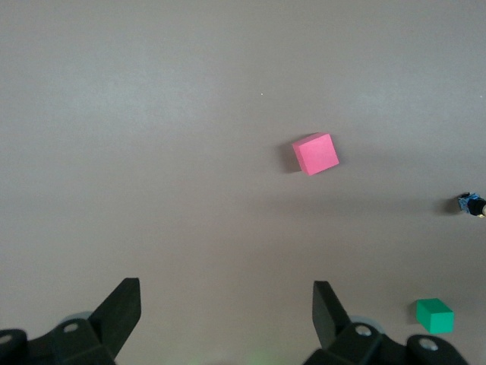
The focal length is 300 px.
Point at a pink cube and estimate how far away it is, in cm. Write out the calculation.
Location: (314, 150)
Edges: (298, 160), (333, 147)
Size in pixels = √((333 − 298)² + (160 − 147)²) = 37 px
True size ≈ 6.6 cm
Distance = focal length × true size / size in pixels = 300 × 6.6 / 37 = 53.5 cm
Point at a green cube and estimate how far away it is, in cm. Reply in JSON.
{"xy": [434, 315], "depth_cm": 61.8}
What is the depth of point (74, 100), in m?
0.56
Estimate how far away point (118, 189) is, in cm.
59.4
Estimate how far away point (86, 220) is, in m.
0.61
